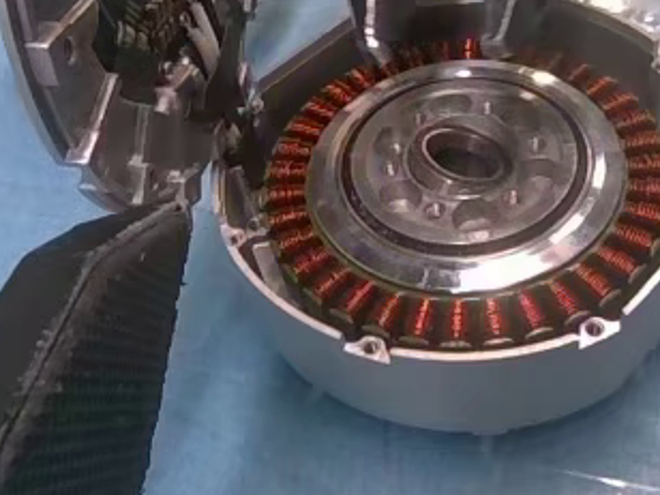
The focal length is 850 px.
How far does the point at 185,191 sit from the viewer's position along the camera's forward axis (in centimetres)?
14.3

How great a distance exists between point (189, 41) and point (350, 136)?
0.120 ft

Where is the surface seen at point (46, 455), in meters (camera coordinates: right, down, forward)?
(-0.022, 0.016, 0.069)

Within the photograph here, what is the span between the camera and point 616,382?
144 mm

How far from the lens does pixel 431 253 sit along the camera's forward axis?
0.146m

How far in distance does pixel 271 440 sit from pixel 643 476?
6.5 cm

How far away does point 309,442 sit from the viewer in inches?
6.17

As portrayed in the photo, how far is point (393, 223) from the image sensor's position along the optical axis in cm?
15.0

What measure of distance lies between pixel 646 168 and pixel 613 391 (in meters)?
0.040

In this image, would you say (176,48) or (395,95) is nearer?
(176,48)

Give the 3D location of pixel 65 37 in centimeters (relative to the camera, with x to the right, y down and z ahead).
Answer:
(-3.4, -2.7, 10.7)

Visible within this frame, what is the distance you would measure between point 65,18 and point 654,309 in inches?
3.92

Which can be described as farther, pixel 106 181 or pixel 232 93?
pixel 232 93

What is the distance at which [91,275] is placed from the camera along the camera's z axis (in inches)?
3.15

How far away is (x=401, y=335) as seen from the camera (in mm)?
137

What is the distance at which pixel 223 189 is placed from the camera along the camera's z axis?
0.507ft

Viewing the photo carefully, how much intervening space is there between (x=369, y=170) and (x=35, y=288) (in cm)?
8.9

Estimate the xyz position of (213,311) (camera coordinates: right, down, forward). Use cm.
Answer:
(-2.4, 1.3, 17.9)

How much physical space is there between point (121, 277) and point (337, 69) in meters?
0.108

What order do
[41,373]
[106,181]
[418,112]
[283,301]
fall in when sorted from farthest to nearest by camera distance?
[418,112], [283,301], [106,181], [41,373]

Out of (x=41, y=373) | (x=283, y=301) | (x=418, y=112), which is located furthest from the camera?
(x=418, y=112)

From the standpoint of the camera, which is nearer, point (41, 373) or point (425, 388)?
point (41, 373)

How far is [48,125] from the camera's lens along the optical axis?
0.108m
